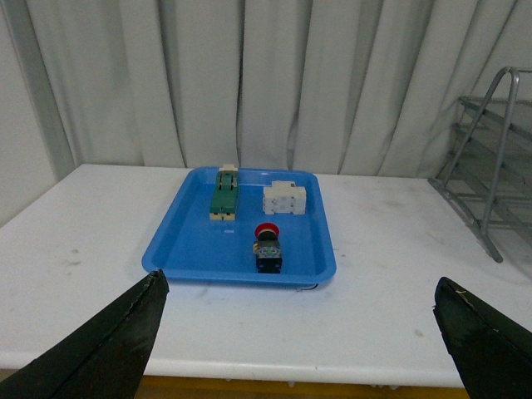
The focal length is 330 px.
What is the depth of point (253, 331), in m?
0.391
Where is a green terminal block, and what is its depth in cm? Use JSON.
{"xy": [225, 192], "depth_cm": 60.6}
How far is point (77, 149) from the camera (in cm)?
72.4
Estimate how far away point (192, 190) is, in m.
0.644
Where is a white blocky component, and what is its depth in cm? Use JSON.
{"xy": [284, 199], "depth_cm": 59.5}
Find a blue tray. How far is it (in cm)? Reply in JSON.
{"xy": [183, 244], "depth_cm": 52.3}
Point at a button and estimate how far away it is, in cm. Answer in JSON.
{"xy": [267, 246], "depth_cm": 47.2}
